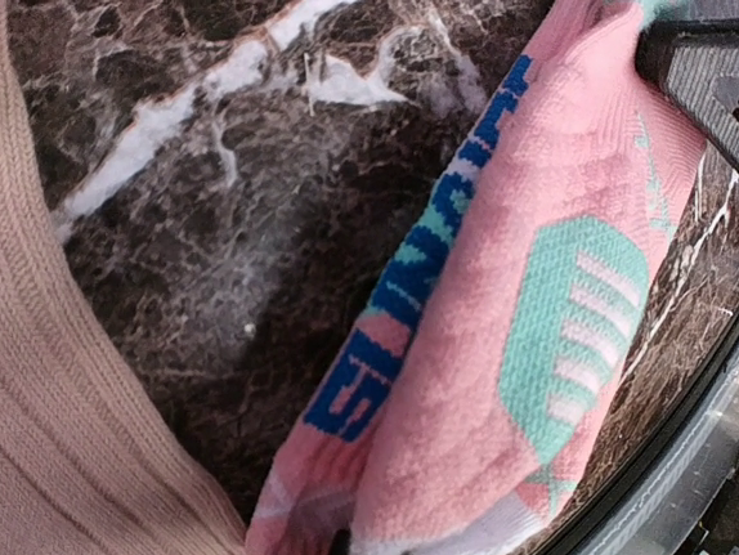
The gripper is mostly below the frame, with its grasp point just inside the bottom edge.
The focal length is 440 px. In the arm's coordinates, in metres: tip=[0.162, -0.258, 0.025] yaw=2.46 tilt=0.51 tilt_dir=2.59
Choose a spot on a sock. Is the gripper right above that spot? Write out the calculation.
Sock: pixel (497, 402)
Spot straight below the gripper: (342, 508)
Error right in the image ≈ 0.015 m
Error up in the image ≈ 0.044 m
Image right, in the arm's axes = (cos(yaw), sin(yaw)) = (cos(2.46), sin(2.46)) = (-0.777, 0.630)
Image up, in the arm's axes = (-sin(yaw), cos(yaw)) = (-0.630, -0.777)
Move = error right · image right + error up · image up = 0.015 · (-0.777, 0.630) + 0.044 · (-0.630, -0.777) = (-0.039, -0.025) m
New position = tip + move = (0.162, -0.258) + (-0.039, -0.025) = (0.123, -0.283) m
Distance to move = √((-0.039)² + (-0.025)²) = 0.046 m
Lined up (within 0.02 m)? 0.046 ≥ 0.02, so no
